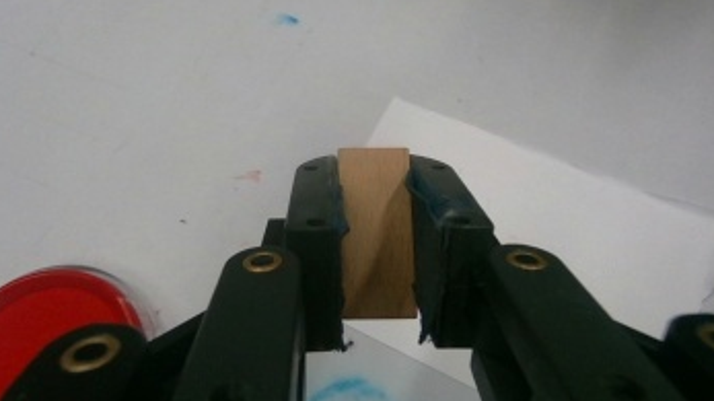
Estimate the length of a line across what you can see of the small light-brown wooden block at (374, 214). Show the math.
Real span ≈ 3.6 cm
Opposite edges: (371, 149), (380, 318)
Span in pixels = sqrt((380 - 371)^2 + (318 - 149)^2) = 169 px
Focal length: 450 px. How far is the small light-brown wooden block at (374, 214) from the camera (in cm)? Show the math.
Depth = focal length * real span / span in pixels = 450 * 3.6 / 169 = 9.6 cm
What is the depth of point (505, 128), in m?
0.205
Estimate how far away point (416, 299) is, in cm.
9.2
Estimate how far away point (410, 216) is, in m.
0.094
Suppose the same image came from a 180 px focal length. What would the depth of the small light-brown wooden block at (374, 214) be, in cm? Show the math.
Depth = focal length * real span / span in pixels = 180 * 3.6 / 169 = 3.8 cm
